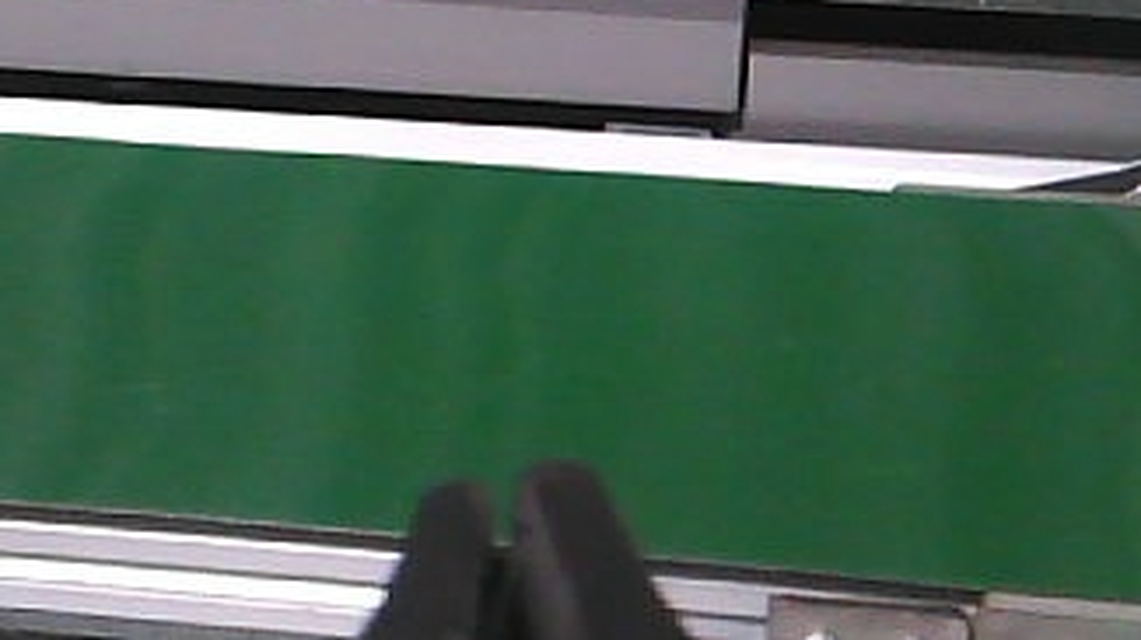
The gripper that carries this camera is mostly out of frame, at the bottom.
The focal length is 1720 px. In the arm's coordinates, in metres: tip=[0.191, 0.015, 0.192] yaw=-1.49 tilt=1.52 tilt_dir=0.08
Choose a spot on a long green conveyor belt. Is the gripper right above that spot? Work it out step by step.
Long green conveyor belt: pixel (299, 337)
Where the gripper would land: below the image
Offset right in the image ≈ -0.042 m
Offset up in the image ≈ 0.223 m
Image right, in the arm's axes = (cos(yaw), sin(yaw)) = (cos(-1.49), sin(-1.49)) = (0.081, -0.997)
Image up, in the arm's axes = (-sin(yaw), cos(yaw)) = (0.997, 0.081)
Move = offset right × image right + offset up × image up = -0.042 × (0.081, -0.997) + 0.223 × (0.997, 0.081) = (0.219, 0.060) m
New position = tip + move = (0.191, 0.015) + (0.219, 0.060) = (0.410, 0.075) m
Distance to move = √(0.219² + 0.060²) = 0.227 m
Lined up (within 0.02 m)? 0.227 ≥ 0.02, so no
